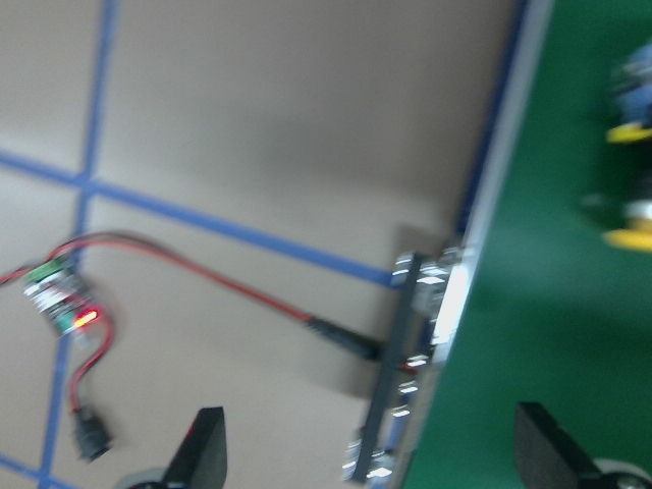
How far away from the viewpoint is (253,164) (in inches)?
11.52

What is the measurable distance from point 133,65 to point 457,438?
299mm

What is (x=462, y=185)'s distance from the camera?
27.2cm

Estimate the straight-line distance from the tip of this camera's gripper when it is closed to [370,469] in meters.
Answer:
0.093

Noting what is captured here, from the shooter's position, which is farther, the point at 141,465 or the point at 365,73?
the point at 141,465

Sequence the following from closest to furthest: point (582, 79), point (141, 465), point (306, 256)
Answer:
point (582, 79), point (306, 256), point (141, 465)

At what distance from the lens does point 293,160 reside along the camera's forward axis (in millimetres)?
288

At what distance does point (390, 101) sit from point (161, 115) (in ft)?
0.470

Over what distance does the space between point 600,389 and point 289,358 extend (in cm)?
17.8

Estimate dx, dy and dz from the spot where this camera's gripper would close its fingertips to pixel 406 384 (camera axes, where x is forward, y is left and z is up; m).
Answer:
(0.073, -0.026, -0.011)

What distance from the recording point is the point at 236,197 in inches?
11.74

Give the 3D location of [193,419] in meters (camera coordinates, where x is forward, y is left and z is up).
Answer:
(0.334, 0.096, -0.122)

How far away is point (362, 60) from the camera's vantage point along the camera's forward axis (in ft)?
0.889

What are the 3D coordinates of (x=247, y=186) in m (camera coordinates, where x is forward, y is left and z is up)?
(0.296, 0.051, 0.037)

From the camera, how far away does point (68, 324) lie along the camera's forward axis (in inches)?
12.74

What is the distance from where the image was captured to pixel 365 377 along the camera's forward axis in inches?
11.90

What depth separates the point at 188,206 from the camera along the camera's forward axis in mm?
305

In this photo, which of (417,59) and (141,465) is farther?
(141,465)

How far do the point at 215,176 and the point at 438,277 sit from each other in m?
0.152

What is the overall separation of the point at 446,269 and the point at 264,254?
119 mm

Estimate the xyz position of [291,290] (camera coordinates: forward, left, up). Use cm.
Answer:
(30.2, 2.4, -2.8)

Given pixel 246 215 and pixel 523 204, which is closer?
pixel 523 204

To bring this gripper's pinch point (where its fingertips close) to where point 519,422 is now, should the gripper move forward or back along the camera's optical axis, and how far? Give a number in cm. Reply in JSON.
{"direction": "back", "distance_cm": 1.9}

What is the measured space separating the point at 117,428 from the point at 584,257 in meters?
0.327

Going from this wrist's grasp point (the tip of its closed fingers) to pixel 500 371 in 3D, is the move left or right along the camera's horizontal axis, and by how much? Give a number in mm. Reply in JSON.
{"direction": "right", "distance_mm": 81}

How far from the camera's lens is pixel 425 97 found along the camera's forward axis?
0.268m

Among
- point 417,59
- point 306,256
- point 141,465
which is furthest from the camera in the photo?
point 141,465
